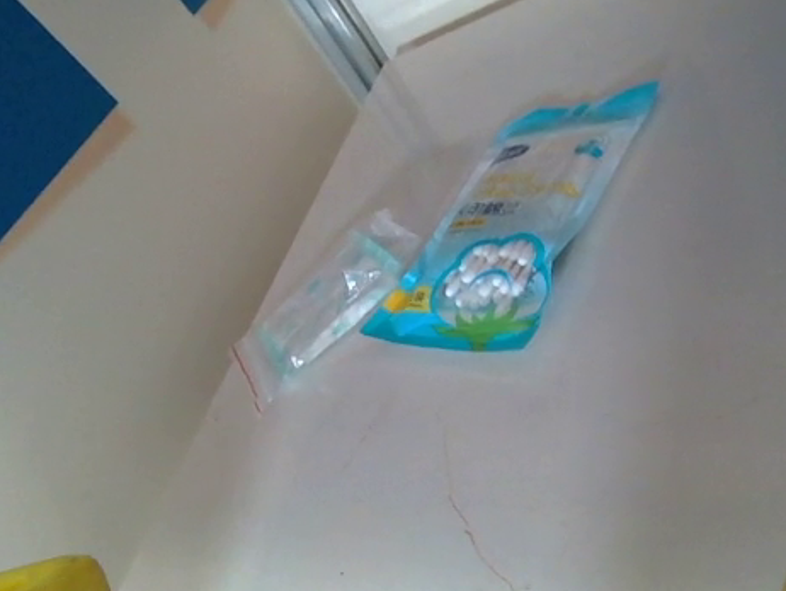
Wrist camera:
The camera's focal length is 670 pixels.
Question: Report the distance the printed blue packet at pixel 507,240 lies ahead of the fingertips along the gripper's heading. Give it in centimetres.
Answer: 22.8 cm

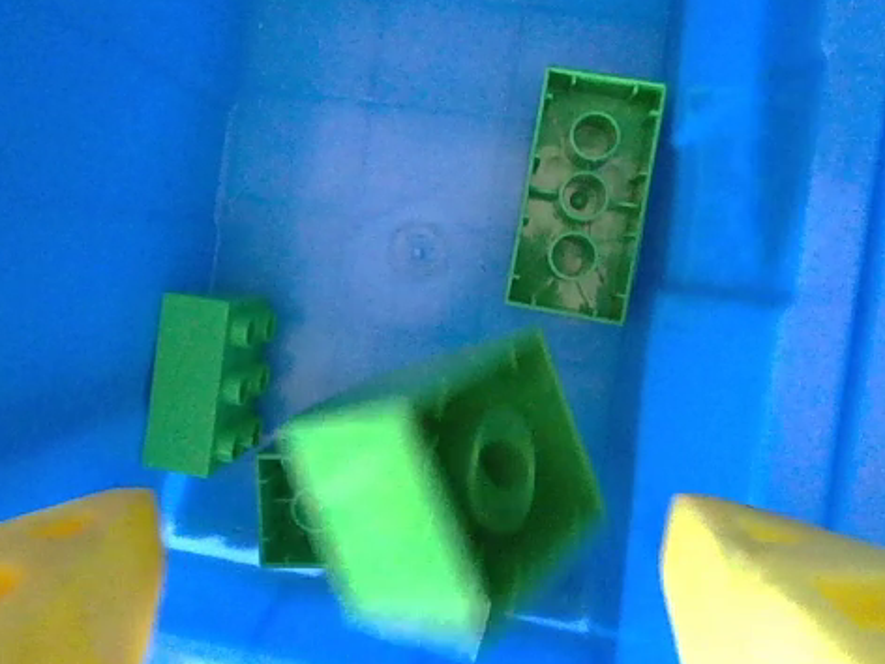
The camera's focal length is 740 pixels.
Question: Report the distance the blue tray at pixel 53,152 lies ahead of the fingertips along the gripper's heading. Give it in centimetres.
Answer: 7.0 cm

